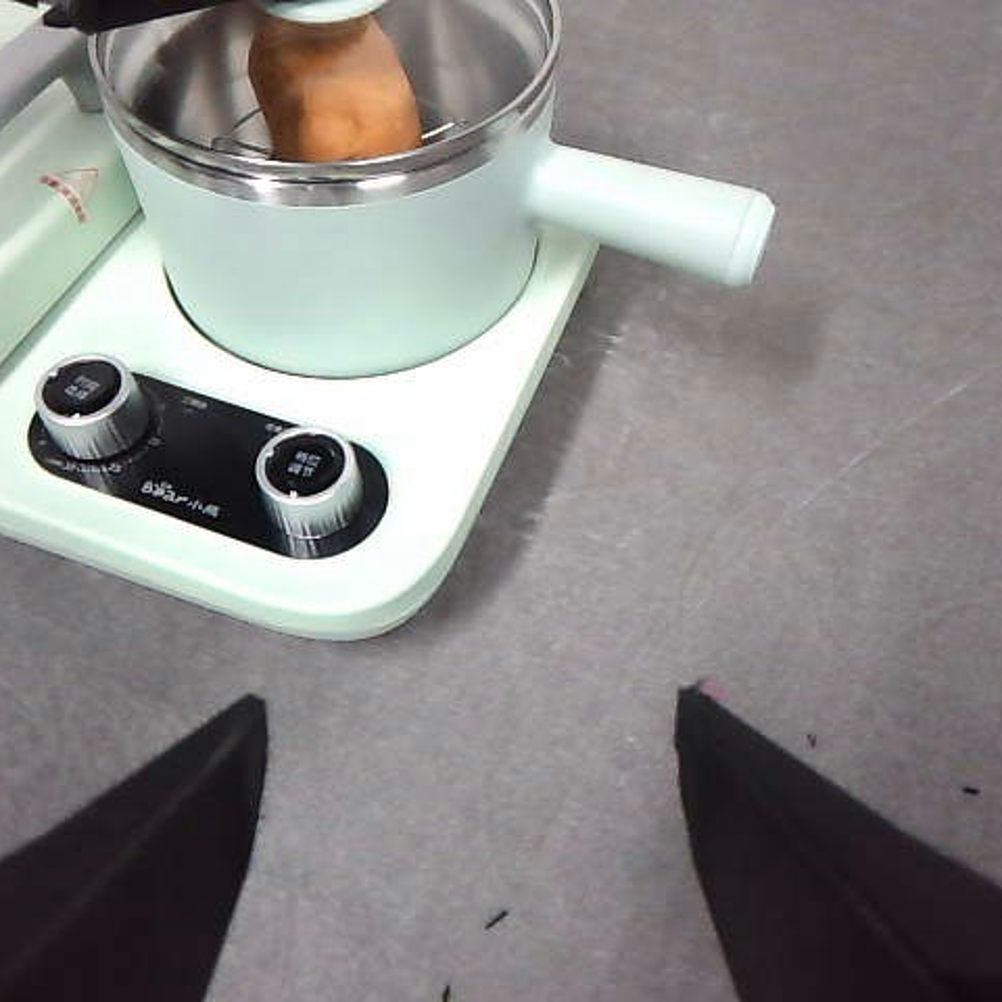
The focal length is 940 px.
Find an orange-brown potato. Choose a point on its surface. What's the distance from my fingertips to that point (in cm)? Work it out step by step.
Where the fingertips would meet: pixel (473, 723), depth ≈ 12.3 cm
Orange-brown potato: pixel (335, 94), depth ≈ 31.7 cm
Forward = object depth - fingertip depth = 31.7 - 12.3 = 19.4 cm
Right of the fingertips ≈ -4.5 cm
Down from the fingertips ≈ -16.5 cm
Distance = sqrt(forward^2 + right^2 + down^2) = sqrt(19.4^2 + (-4.5)^2 + (-16.5)^2) = 25.9 cm
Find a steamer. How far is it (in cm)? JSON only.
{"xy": [347, 259], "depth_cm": 30.7}
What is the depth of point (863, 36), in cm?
57.6
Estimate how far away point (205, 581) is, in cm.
30.8
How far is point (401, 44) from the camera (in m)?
0.367
